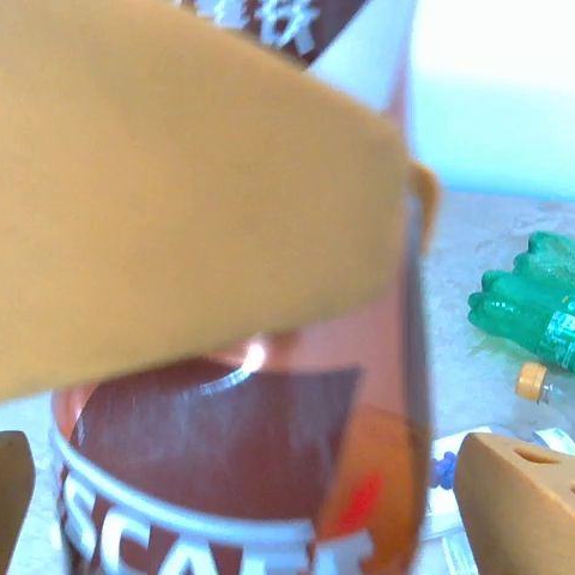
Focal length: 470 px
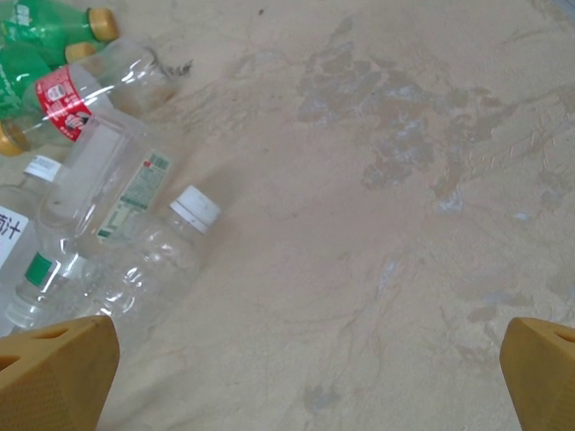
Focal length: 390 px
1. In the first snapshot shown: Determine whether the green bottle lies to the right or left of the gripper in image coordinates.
Right
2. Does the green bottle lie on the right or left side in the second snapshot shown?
Left
